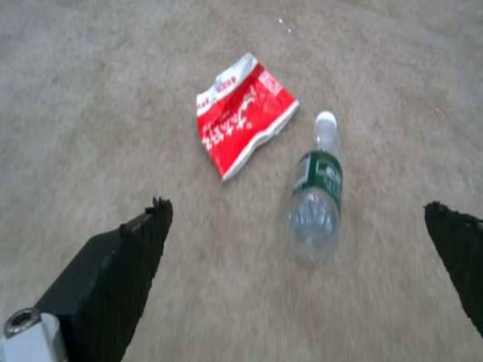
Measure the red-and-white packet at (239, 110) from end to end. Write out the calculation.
Actual size ≈ 14.9 cm
Endpoints: (203, 145), (275, 78)
Size in the image = √((275 - 203)² + (145 - 78)²) = 98 px
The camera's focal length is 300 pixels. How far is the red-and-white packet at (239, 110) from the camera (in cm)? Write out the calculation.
Depth = focal length × actual size / size in the image = 300 × 14.9 / 98 = 45.6 cm
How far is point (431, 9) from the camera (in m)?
0.707
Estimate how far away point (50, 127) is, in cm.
43.2
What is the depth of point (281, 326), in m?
0.316
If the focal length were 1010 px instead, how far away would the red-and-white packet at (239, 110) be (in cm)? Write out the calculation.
Depth = focal length × actual size / size in the image = 1010 × 14.9 / 98 = 153.6 cm
